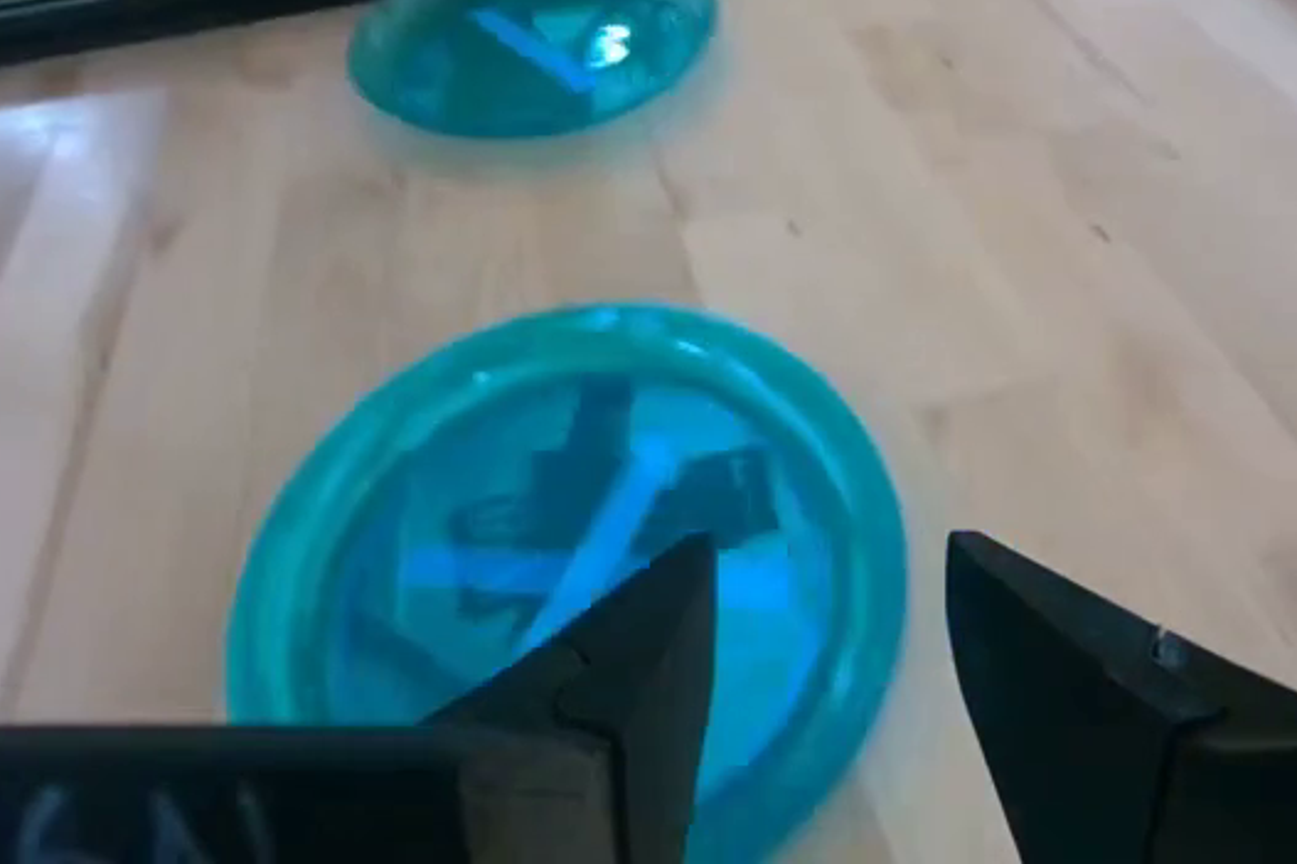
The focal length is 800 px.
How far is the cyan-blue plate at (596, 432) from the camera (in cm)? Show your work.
Actual size ≈ 16.4 cm
Edges: (302, 466), (897, 648)
Size in the image = √((897 - 302)² + (648 - 466)²) = 622 px
Distance = focal length · actual size / size in the image = 800 · 16.4 / 622 = 21.1 cm
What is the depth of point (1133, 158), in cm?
28.5
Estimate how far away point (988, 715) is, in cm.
9.1
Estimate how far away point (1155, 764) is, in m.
0.060
